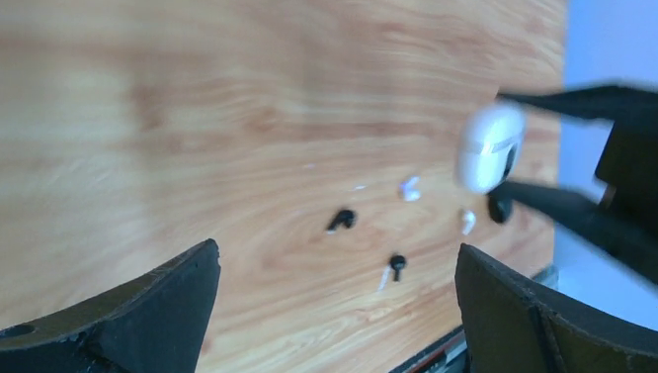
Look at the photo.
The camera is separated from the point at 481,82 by 568 mm.
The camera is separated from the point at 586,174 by 816 mm.
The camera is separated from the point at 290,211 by 352 mm.
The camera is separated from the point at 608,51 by 779 mm.
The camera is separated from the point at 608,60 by 782 mm.
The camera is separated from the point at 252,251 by 328 mm.
